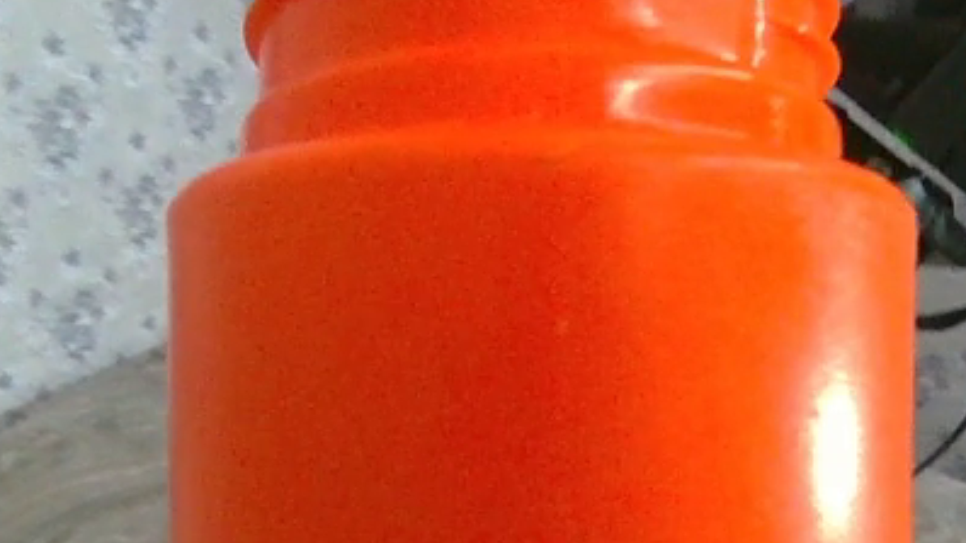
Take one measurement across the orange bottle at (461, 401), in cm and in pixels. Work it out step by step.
Real span: about 4.6 cm
Endpoints: (173, 401), (913, 401)
Span in pixels = 913 - 173 = 740 px
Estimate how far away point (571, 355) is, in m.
0.048
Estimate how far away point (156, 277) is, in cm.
67.0
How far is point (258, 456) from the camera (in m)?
0.052
